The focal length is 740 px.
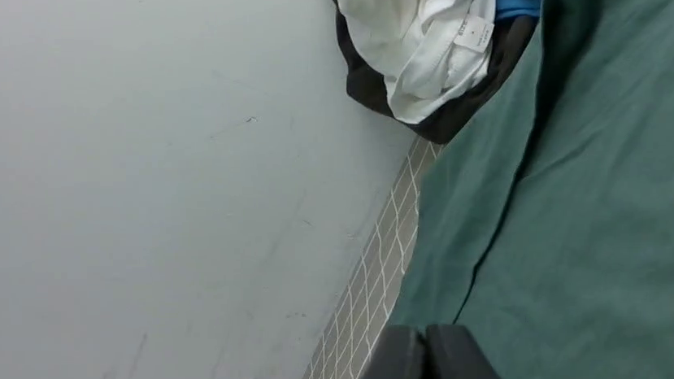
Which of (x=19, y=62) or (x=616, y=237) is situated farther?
(x=19, y=62)

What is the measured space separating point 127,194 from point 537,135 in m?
0.497

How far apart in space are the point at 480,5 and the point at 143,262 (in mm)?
515

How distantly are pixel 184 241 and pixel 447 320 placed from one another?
40.8 centimetres

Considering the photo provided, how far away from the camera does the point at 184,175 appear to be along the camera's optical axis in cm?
83.3

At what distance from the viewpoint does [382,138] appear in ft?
2.723

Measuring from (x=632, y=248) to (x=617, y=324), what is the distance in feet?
0.130

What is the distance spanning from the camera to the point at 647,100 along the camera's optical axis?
0.395 m

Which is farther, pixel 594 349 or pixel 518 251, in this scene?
pixel 518 251

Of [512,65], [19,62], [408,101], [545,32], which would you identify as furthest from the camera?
[19,62]

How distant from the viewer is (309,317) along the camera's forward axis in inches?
38.07

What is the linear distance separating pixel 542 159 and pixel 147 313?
1.958ft

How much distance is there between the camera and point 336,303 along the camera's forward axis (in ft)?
3.136

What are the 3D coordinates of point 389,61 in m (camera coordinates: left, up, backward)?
(-0.046, 0.114, -0.652)

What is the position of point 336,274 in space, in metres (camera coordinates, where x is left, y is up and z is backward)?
(0.001, -0.107, -0.931)

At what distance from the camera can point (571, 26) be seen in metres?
0.464

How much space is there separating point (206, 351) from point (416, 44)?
1.801ft

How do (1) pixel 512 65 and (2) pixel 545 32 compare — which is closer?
(2) pixel 545 32

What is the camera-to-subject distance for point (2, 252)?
0.854 metres

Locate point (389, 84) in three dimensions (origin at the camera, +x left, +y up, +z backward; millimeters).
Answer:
(-48, 96, -669)

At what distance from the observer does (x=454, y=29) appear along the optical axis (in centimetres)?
58.4

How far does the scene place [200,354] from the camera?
98.1 cm

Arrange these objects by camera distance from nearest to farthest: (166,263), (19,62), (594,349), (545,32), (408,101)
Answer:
(594,349)
(545,32)
(408,101)
(19,62)
(166,263)
